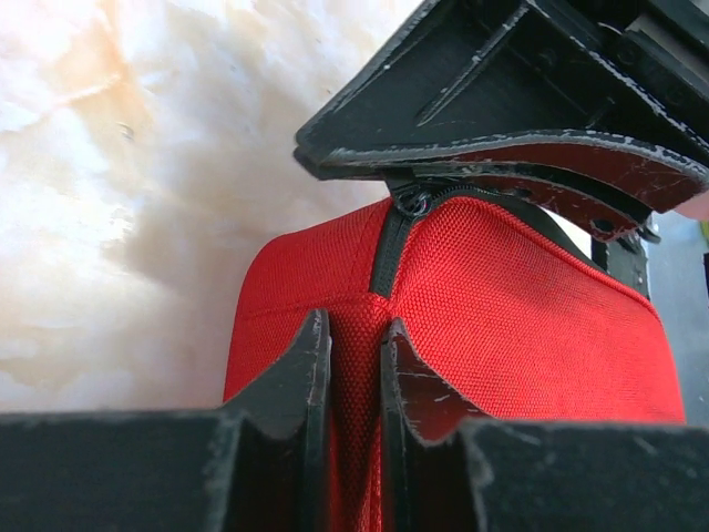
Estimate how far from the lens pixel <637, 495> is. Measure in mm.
about 30 mm
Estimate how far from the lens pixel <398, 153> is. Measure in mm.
about 143 mm
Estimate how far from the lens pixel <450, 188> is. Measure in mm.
about 166 mm
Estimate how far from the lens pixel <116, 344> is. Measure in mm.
about 168 mm
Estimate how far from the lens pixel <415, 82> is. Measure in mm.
about 149 mm
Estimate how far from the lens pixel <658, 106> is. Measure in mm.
about 138 mm
